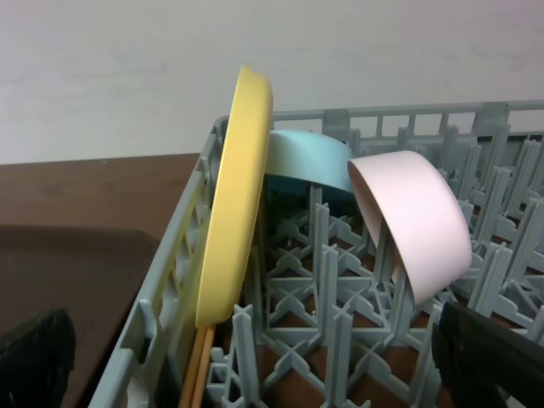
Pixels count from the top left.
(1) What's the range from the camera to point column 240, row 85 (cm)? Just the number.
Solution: 21.7
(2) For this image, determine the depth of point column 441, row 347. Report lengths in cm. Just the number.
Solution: 9.5
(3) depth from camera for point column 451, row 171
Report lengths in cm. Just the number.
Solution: 45.7
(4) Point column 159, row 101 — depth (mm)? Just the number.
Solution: 571
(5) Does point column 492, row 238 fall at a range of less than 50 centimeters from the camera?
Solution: yes
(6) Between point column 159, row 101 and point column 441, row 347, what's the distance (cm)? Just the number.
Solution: 56.2
